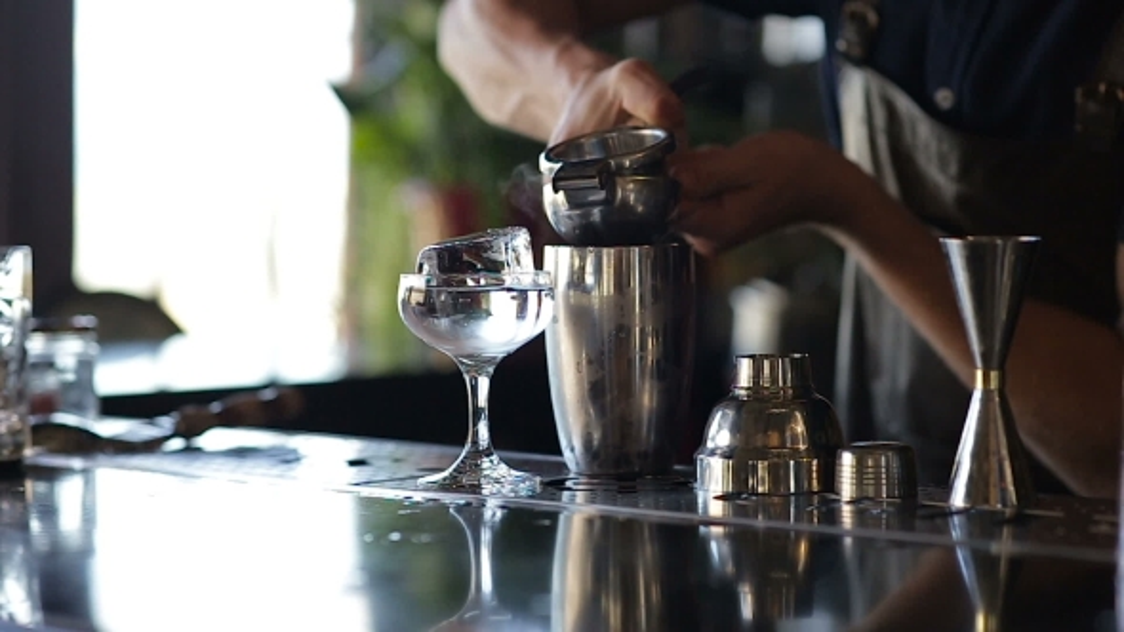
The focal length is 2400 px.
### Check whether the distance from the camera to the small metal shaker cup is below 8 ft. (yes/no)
yes

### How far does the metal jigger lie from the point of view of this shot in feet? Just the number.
4.3

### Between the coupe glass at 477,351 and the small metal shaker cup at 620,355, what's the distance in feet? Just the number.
0.3

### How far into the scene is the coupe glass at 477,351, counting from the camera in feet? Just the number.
4.5

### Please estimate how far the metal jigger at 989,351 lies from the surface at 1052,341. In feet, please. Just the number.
1.2

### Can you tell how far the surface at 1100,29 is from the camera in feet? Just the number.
5.7

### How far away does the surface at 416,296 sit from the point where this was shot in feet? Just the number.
4.5

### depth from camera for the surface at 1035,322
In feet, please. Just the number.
5.4

